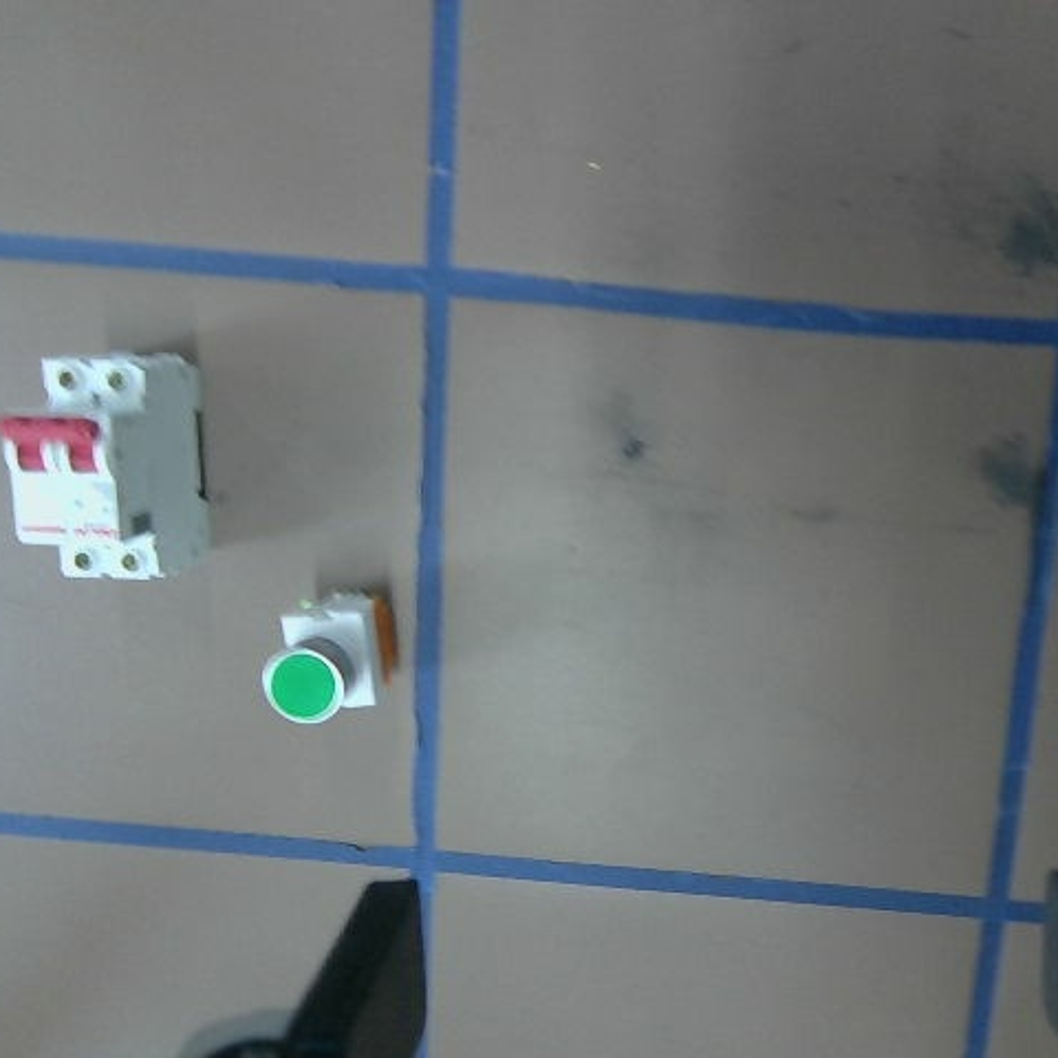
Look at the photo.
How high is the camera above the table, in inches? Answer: About 15.6 in.
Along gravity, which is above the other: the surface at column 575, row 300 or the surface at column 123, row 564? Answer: The surface at column 123, row 564.
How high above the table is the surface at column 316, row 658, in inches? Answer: About 2.4 in.
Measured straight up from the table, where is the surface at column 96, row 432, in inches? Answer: About 2.6 in.
